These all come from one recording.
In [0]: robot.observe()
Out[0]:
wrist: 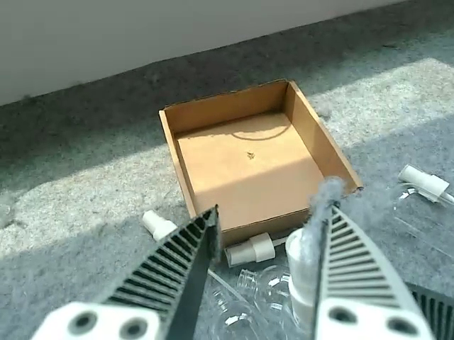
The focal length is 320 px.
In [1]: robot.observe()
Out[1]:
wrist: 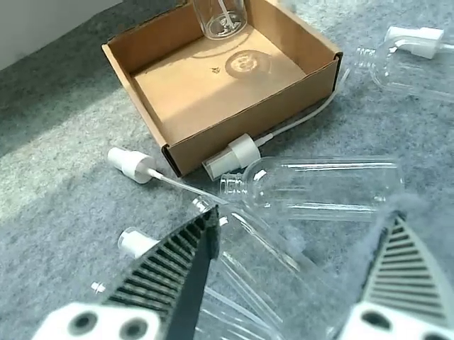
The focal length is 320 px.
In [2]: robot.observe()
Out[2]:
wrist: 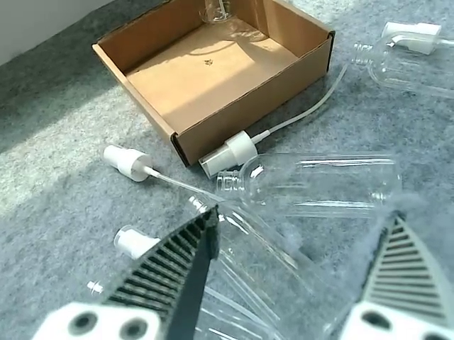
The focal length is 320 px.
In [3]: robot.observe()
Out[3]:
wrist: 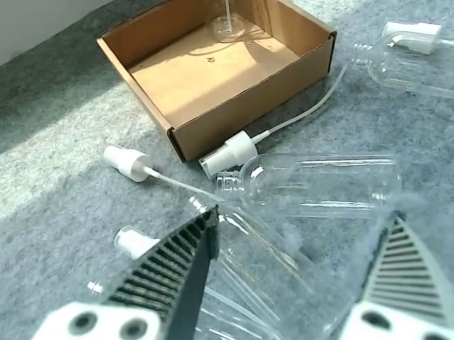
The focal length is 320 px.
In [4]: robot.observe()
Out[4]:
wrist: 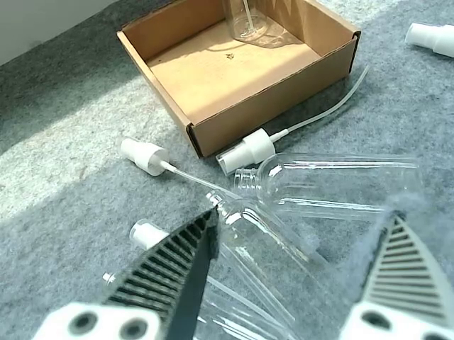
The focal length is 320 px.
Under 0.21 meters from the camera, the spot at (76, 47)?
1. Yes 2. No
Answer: 2.
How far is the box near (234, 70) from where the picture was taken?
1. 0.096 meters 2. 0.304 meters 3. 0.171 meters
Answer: 2.
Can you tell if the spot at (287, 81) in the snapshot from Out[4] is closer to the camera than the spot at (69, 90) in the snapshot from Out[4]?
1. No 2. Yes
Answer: 2.
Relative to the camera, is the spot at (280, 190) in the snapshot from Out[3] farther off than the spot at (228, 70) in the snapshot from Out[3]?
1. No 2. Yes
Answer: 1.
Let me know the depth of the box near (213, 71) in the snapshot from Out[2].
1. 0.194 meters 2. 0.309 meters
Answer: 2.
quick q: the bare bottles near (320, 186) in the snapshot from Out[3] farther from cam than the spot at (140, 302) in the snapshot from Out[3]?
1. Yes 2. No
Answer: 1.
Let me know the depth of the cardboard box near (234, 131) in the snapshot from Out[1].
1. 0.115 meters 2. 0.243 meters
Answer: 2.
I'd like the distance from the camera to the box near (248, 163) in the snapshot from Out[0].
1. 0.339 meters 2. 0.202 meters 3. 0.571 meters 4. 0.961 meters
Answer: 1.
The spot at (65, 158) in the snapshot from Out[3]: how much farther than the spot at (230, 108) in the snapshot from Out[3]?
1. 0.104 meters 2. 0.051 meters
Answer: 2.
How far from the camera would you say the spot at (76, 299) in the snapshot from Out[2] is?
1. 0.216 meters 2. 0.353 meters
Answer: 1.
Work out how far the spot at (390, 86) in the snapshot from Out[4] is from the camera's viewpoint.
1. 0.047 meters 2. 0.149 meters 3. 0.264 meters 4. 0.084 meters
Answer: 3.
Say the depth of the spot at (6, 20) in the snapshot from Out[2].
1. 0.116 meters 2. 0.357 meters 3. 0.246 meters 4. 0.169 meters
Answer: 2.
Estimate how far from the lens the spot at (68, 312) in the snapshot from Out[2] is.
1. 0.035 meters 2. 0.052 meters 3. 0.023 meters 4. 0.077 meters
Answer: 4.
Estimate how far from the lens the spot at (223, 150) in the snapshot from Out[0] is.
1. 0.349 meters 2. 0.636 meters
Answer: 1.
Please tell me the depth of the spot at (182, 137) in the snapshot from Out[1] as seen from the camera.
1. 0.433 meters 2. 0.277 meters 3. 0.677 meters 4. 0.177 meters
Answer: 2.
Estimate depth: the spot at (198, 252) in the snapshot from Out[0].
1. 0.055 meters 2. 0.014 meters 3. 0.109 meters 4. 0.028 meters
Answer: 3.
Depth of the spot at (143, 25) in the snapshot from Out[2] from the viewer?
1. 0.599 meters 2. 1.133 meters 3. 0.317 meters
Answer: 3.
